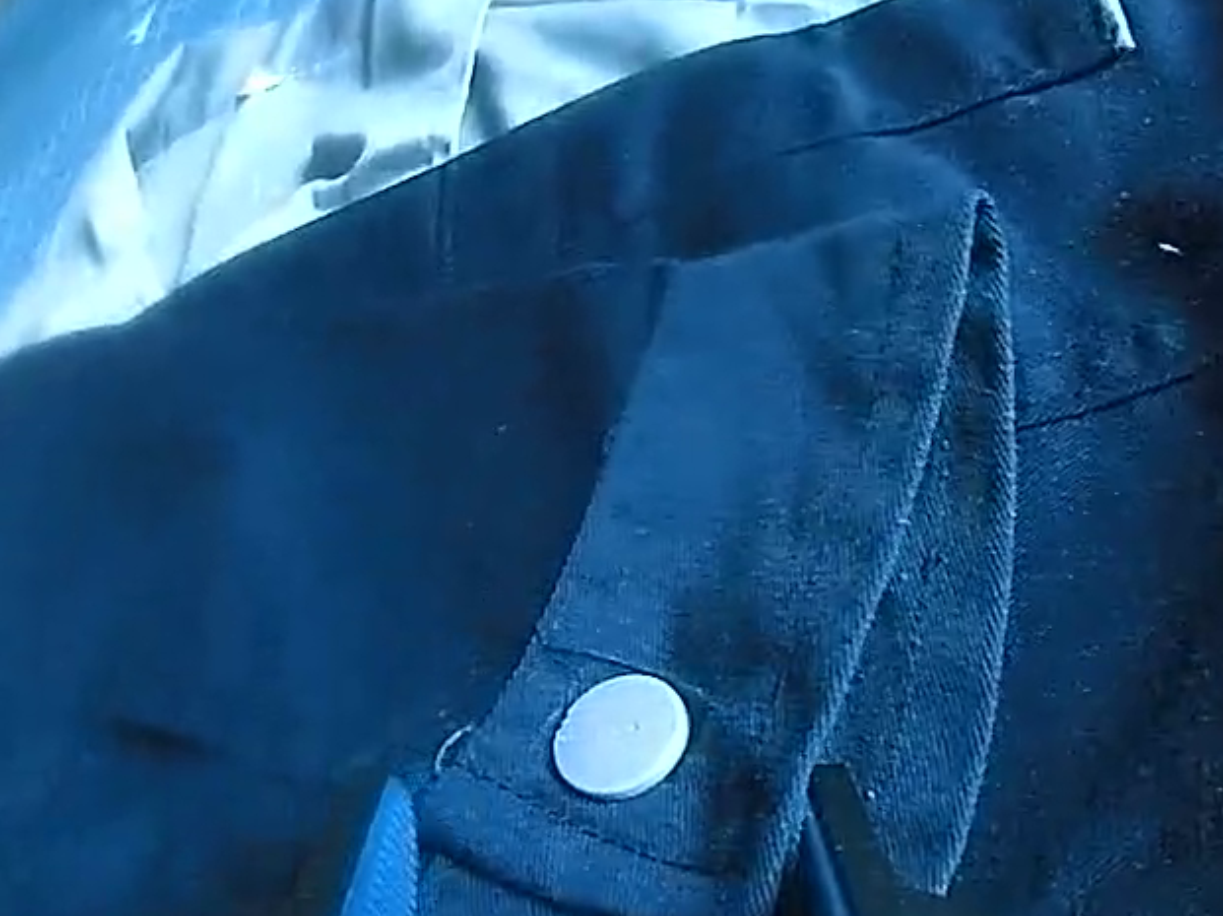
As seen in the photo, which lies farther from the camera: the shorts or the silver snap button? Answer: The shorts
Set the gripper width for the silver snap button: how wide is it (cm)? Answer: 1.7 cm
